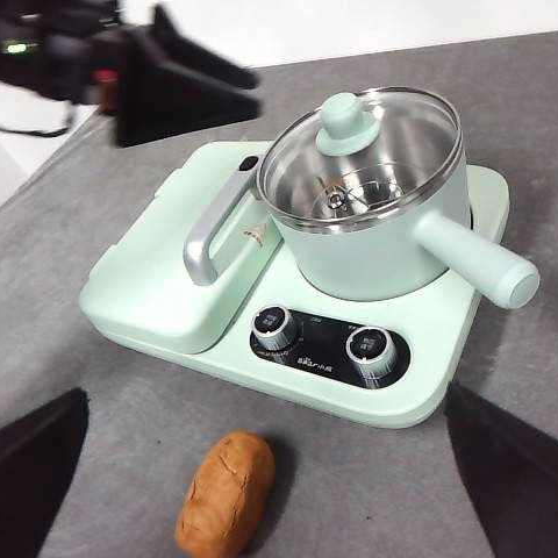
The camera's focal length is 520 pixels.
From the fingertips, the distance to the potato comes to 10.9 inches.
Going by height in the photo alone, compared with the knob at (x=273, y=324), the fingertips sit lower.
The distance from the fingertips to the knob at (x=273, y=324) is 11.4 inches.
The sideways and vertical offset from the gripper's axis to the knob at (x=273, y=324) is 0.2 inches right and 4.4 inches down.
